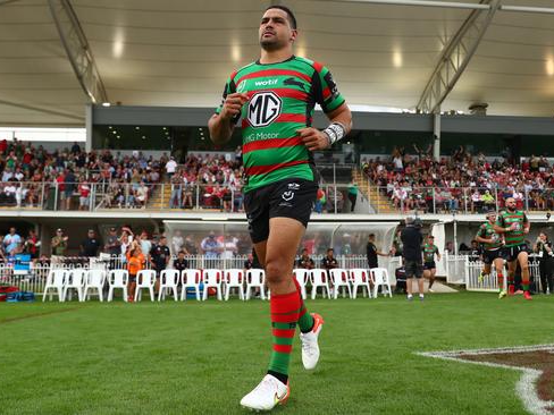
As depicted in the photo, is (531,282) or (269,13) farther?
(531,282)

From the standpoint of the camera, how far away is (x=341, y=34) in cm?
2782

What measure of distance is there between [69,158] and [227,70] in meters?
9.79

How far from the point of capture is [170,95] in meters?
34.6

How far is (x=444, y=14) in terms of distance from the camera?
26060 mm

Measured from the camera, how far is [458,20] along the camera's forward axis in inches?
1048

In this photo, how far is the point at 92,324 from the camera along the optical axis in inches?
291

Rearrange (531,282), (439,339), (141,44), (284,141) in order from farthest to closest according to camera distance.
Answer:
(141,44)
(531,282)
(439,339)
(284,141)

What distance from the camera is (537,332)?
5224 mm

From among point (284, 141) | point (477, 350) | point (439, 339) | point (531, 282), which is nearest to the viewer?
point (284, 141)

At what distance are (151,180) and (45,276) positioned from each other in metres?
8.71

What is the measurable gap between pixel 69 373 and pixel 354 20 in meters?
25.9

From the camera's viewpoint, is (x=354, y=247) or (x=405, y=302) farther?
(x=354, y=247)

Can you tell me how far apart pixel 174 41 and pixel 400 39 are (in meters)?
11.7

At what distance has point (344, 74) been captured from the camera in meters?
31.5

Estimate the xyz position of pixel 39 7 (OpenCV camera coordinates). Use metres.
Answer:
(-10.84, -9.15, 25.45)

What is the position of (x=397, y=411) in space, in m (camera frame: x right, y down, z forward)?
(0.54, 0.92, 2.43)

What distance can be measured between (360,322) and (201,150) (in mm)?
26030

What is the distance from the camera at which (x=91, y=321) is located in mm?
7995

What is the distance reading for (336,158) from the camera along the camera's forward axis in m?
30.7

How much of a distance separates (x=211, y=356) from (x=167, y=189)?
18743 millimetres

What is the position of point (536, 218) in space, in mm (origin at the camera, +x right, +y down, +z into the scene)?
(10621, 442, 21877)

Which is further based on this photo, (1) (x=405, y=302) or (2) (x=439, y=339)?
(1) (x=405, y=302)
